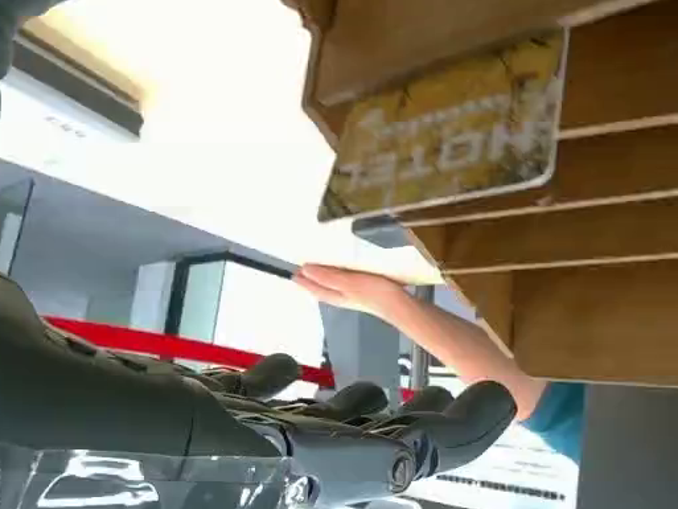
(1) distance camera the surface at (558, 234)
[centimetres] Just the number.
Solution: 17.2
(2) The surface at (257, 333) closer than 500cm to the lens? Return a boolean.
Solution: True
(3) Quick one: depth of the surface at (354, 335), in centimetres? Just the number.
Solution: 155.5
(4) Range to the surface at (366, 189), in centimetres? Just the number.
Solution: 12.4
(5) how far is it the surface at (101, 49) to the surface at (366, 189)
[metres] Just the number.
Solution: 0.229
